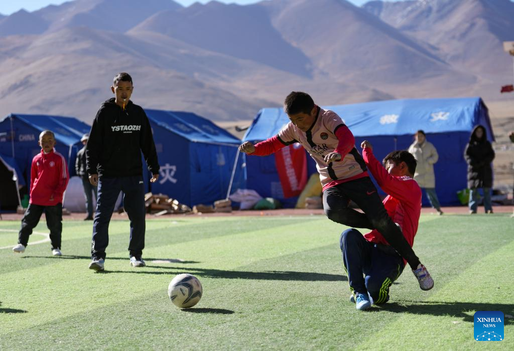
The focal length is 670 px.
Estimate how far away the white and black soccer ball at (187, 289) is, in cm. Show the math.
Endpoints: (185, 273), (185, 308)
Real size ≈ 27.5 cm
Size in pixels = 308 - 273 = 35 px
Depth = focal length · real size / size in pixels = 670 · 27.5 / 35 = 526.4 cm
